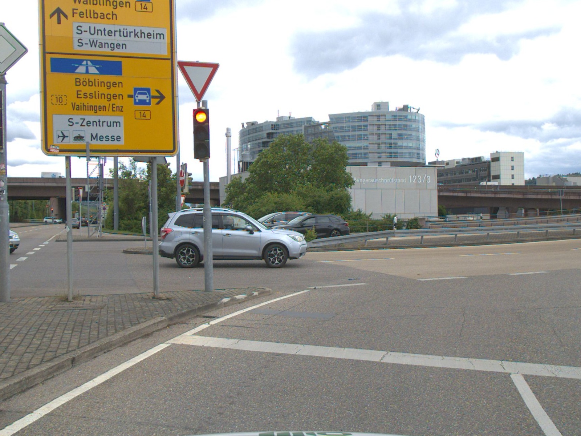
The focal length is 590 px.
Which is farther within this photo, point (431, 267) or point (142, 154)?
point (431, 267)

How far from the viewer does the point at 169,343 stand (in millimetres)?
6738

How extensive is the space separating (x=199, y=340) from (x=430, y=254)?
55.4 ft

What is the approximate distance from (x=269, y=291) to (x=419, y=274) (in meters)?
5.21

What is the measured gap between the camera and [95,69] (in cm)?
982

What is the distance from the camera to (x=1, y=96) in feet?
30.1

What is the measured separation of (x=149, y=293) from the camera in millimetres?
11035

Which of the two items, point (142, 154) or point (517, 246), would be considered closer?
point (142, 154)

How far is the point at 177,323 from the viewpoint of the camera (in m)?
8.02

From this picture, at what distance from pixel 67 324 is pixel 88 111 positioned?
3901 millimetres

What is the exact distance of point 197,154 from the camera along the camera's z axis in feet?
35.2

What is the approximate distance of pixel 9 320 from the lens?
7702 mm

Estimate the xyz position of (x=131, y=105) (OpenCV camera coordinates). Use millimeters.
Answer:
(-2746, -1845, 10026)

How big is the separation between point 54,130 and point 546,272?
12750 mm

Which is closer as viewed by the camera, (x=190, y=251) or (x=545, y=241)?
(x=190, y=251)

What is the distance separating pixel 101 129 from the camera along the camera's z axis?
9.86 m

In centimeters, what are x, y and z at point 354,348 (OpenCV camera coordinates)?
(74, 143, 677)

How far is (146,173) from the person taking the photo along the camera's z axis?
63878mm

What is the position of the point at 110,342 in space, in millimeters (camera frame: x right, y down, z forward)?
(-1982, 1310, 6426)

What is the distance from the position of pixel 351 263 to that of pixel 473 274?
4.33 meters

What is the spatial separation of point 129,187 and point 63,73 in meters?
55.6

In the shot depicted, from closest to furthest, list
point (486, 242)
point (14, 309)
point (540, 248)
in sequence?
1. point (14, 309)
2. point (540, 248)
3. point (486, 242)

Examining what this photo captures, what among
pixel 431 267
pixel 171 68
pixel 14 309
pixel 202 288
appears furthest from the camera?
pixel 431 267
